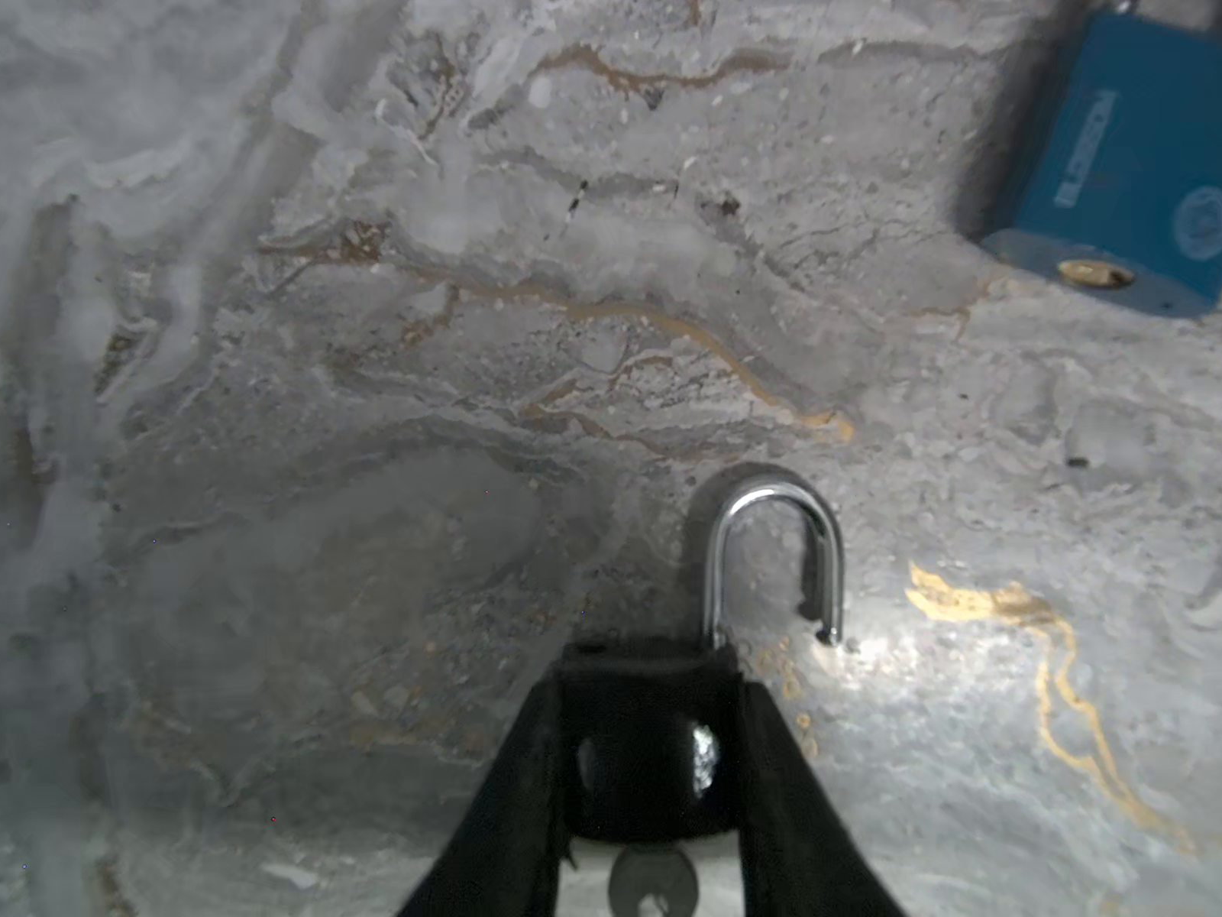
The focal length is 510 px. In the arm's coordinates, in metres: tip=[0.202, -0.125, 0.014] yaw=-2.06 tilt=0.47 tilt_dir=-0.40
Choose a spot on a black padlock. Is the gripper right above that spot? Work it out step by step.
Black padlock: pixel (641, 746)
Spot straight below the gripper: (650, 725)
Gap right in the image ≈ -0.001 m
Gap up in the image ≈ 0.004 m
Image right, in the arm's axes = (cos(yaw), sin(yaw)) = (cos(-2.06), sin(-2.06)) = (-0.470, -0.883)
Image up, in the arm's axes = (-sin(yaw), cos(yaw)) = (0.883, -0.470)
Move = gap right × image right + gap up × image up = -0.001 × (-0.470, -0.883) + 0.004 × (0.883, -0.470) = (0.004, -0.001) m
Goal = tip + move = (0.202, -0.125) + (0.004, -0.001) = (0.206, -0.126) m
Distance to move = √(0.004² + (-0.001)²) = 0.004 m
Lined up (within 0.02 m)? 0.004 < 0.02, so yes
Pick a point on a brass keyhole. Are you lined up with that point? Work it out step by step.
Brass keyhole: pixel (1093, 273)
Spot straight below the gripper: (650, 725)
Gap right in the image ≈ 0.077 m
Gap up in the image ≈ 0.075 m
Image right, in the arm's axes = (cos(yaw), sin(yaw)) = (cos(-2.06), sin(-2.06)) = (-0.470, -0.883)
Image up, in the arm's axes = (-sin(yaw), cos(yaw)) = (0.883, -0.470)
Move = gap right × image right + gap up × image up = 0.077 × (-0.470, -0.883) + 0.075 × (0.883, -0.470) = (0.030, -0.103) m
Goal = tip + move = (0.202, -0.125) + (0.030, -0.103) = (0.232, -0.228) m
Distance to move = √(0.030² + (-0.103)²) = 0.107 m
Lined up (within 0.02 m)? 0.107 ≥ 0.02, so no
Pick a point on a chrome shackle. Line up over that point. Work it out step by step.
Chrome shackle: pixel (716, 569)
Spot straight below the gripper: (650, 725)
Gap right in the image ≈ 0.013 m
Gap up in the image ≈ 0.025 m
Image right, in the arm's axes = (cos(yaw), sin(yaw)) = (cos(-2.06), sin(-2.06)) = (-0.470, -0.883)
Image up, in the arm's axes = (-sin(yaw), cos(yaw)) = (0.883, -0.470)
Move = gap right × image right + gap up × image up = 0.013 × (-0.470, -0.883) + 0.025 × (0.883, -0.470) = (0.016, -0.023) m
Goal = tip + move = (0.202, -0.125) + (0.016, -0.023) = (0.218, -0.148) m
Distance to move = √(0.016² + (-0.023)²) = 0.028 m
Lined up before moving (within 0.02 m)? 0.028 ≥ 0.02, so no
